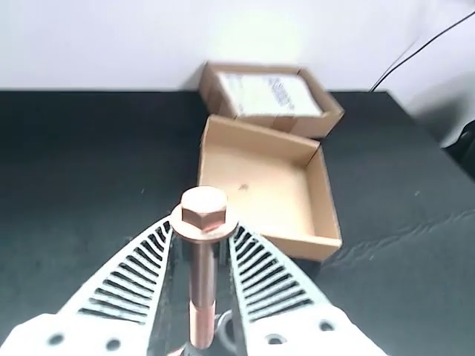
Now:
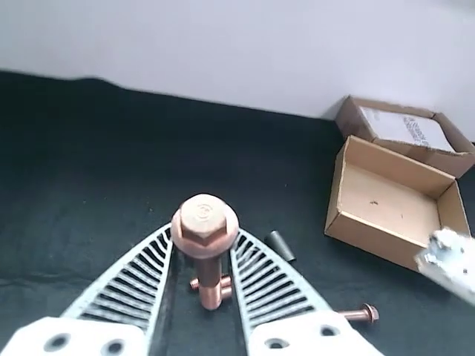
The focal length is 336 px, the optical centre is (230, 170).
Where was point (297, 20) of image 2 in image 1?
out of view
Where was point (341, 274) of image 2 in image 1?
hidden
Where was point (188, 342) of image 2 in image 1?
out of view
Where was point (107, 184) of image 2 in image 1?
out of view
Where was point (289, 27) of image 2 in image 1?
out of view
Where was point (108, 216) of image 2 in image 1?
out of view
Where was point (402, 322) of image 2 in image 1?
hidden
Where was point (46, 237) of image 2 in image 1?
out of view
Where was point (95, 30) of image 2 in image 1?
out of view
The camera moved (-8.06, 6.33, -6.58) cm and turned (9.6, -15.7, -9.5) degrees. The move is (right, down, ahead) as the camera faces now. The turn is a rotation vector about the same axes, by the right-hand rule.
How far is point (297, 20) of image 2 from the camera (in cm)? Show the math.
Same point in image 1: out of view, so can't triangulate
Estimated depth ≈ 52.9 cm
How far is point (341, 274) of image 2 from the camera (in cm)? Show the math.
Same point in image 1: hidden, so can't triangulate
Estimated depth ≈ 38.7 cm
